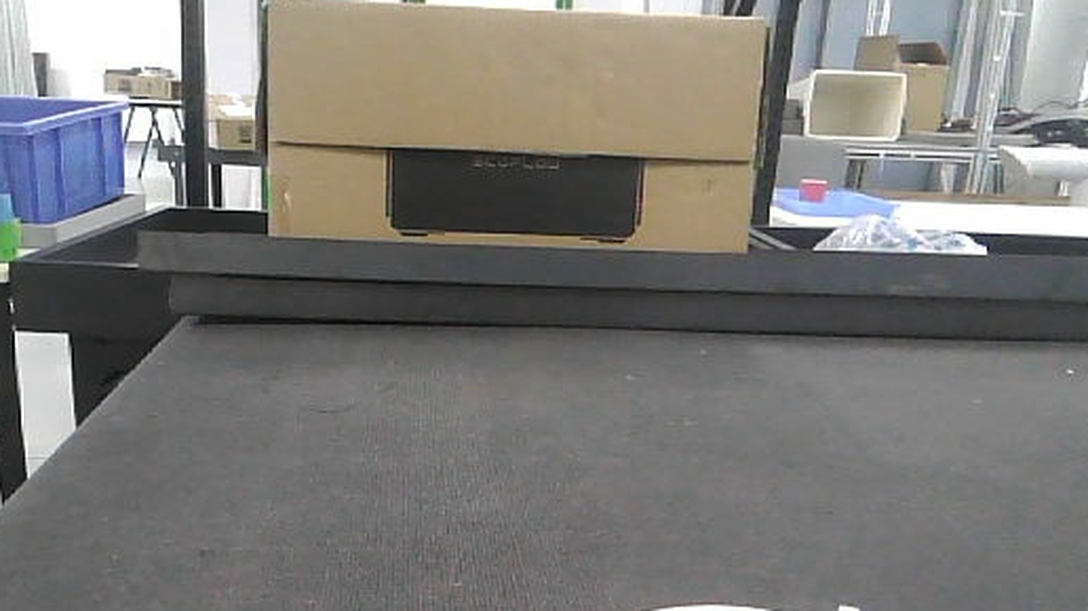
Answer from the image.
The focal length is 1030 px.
### If the robot picked up the cardboard box at (515, 127), would it need to carry it left or right to reach the blue crate at (51, 150)?
[A] left
[B] right
A

### The cardboard box at (515, 127) is staying where it is; to get the blue crate at (51, 150) there, must it go farther from the camera or closer to it?
[A] farther
[B] closer
B

### Estimate the width of the cardboard box at (515, 127): is it below 42 centimeters?
[A] No
[B] Yes
B

